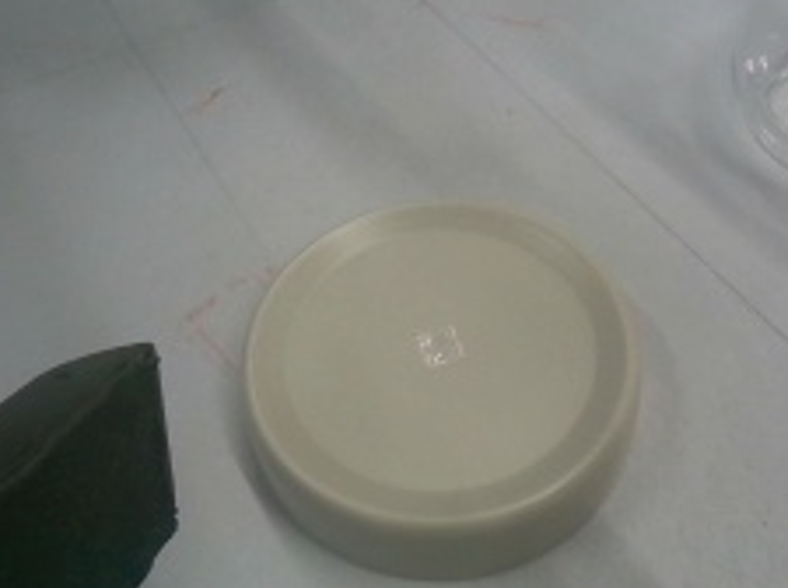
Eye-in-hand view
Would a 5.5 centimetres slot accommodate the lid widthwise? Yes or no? No.
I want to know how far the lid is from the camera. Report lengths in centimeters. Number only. 15.6
